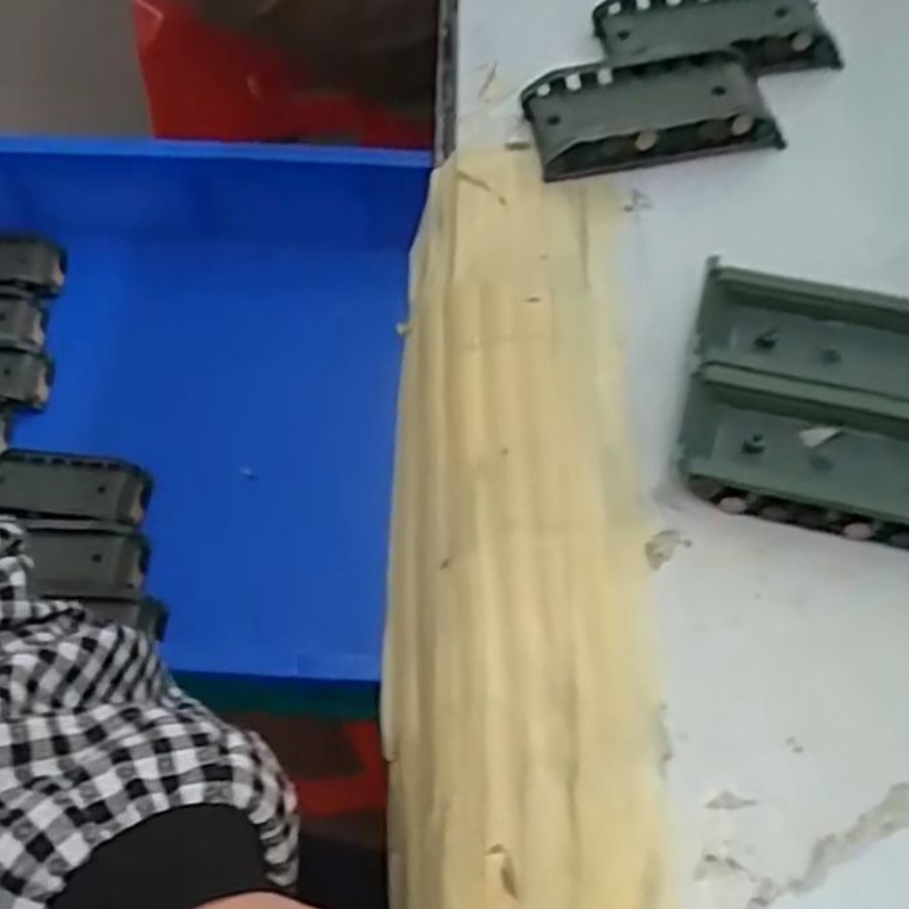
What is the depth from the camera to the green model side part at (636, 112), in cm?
35.8
